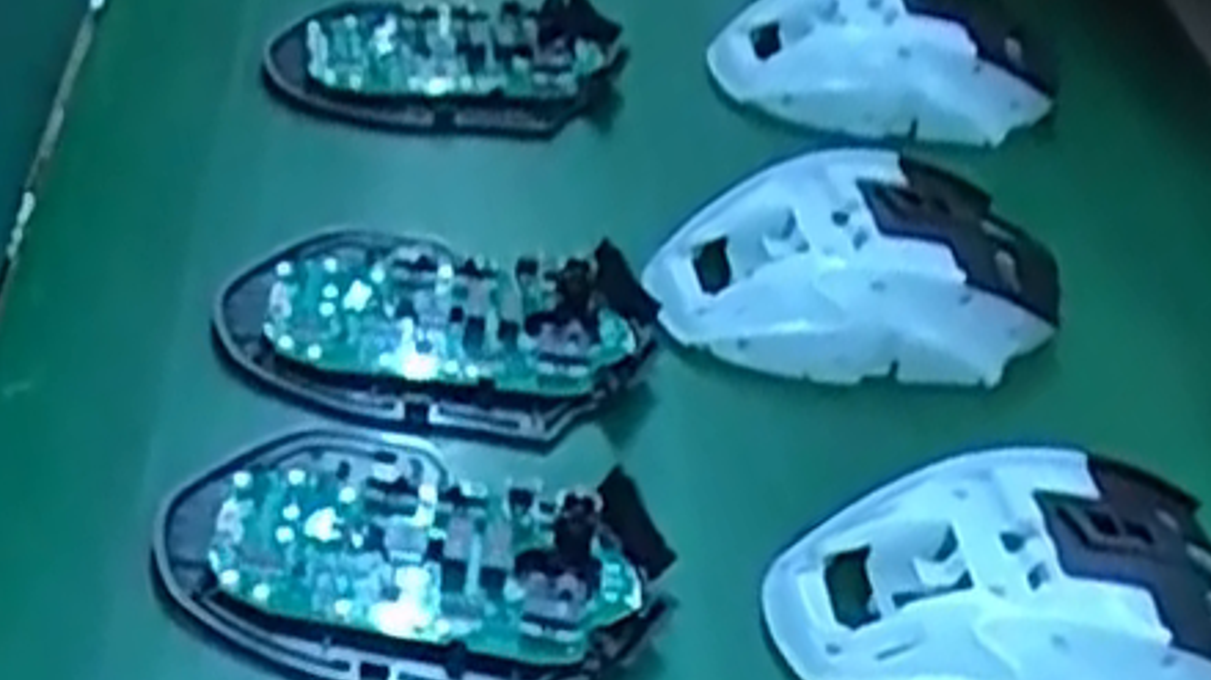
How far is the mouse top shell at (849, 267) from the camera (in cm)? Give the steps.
Edges: (640, 278), (1061, 286)
True span ≈ 11.9 cm
Span in the image = √((1061 - 640)² + (286 - 278)²) = 421 px
Focal length ≈ 1660 px
Distance from the camera = focal length × true span / span in the image = 1660 × 11.9 / 421 = 46.9 cm
